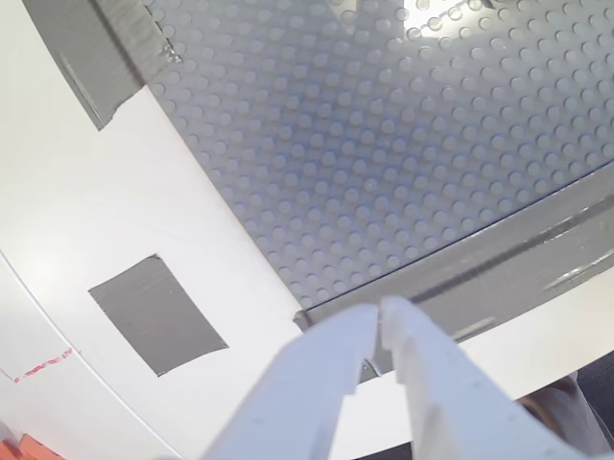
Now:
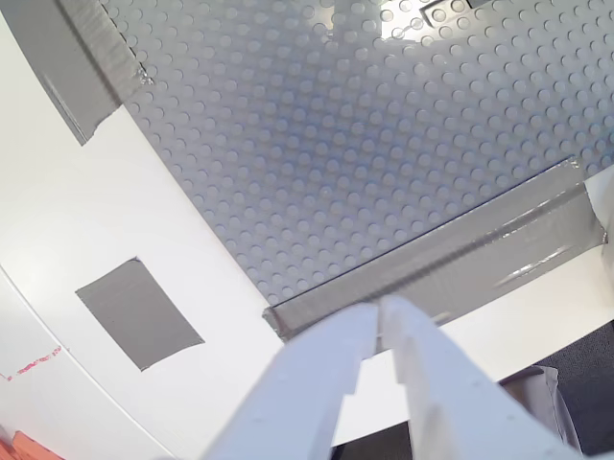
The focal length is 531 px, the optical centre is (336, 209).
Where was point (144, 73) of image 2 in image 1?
[171, 50]
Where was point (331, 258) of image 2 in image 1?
[373, 258]
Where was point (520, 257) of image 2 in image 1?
[570, 259]
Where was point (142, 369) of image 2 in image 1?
[159, 374]
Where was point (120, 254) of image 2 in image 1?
[138, 250]
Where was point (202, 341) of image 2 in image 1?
[226, 346]
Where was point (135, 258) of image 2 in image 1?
[155, 255]
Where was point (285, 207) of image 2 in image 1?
[324, 201]
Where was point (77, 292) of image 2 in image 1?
[90, 291]
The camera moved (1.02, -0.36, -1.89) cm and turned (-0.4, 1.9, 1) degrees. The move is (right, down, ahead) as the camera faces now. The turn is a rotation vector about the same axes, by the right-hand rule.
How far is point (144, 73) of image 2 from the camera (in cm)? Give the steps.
In image 1: (171, 50)
Lens distortion: too large to triangulate
Estimated depth ≈ 19.5 cm
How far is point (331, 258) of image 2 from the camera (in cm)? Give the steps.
In image 1: (373, 258)
Lens distortion: small
With the camera's turn undone = (373, 258) rotated by (0.4, -1.9, -1) degrees = (356, 254)
Shift in x = 356 - 331 = 25 px
Pixels from centre = 356 - 336 = 20 px
Depth = (focal length × move right - pixels from centre × move ahead) / shift = (531 × 1.02 - 20 × (-1.89)) / 25 = (541.62 - (-37.8)) / 25 = 579.42 / 25 = 23.2 cm
